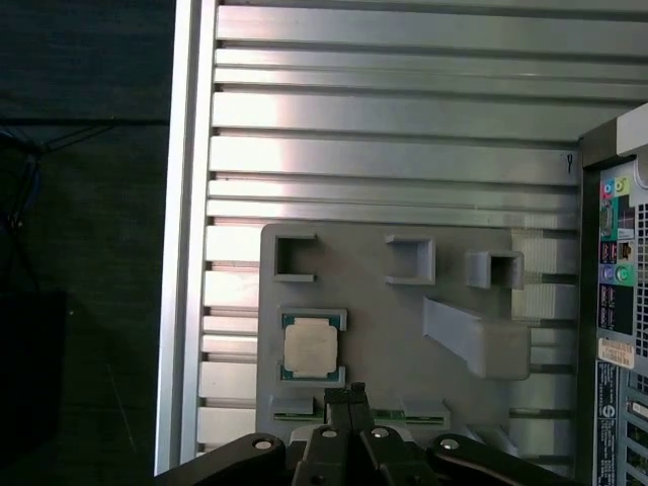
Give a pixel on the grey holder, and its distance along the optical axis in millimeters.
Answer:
(471,340), 215 millimeters

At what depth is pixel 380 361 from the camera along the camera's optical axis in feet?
1.130

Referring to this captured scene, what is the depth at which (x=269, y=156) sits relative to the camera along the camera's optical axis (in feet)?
1.175

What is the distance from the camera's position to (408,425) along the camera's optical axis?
325 millimetres

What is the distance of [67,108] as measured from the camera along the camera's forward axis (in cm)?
123.6

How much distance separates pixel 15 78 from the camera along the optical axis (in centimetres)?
124.2

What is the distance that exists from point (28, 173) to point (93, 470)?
89.5cm

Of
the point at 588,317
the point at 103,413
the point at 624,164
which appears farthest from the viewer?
the point at 103,413

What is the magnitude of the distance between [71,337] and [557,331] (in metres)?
1.307

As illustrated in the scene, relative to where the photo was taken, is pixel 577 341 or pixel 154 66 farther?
pixel 154 66

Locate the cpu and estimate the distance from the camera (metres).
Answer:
[311, 347], 0.330 metres

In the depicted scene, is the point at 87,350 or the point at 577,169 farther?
the point at 87,350

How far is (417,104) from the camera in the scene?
1.176 ft

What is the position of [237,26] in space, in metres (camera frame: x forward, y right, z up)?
(0.361, -0.077, 0.200)

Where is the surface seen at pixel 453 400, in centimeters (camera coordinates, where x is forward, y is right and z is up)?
(34.4, 11.3, -13.2)

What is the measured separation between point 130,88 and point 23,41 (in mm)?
374

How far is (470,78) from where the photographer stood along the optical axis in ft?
1.177

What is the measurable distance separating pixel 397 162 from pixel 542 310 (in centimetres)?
18.3

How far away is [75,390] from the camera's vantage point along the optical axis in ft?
3.936
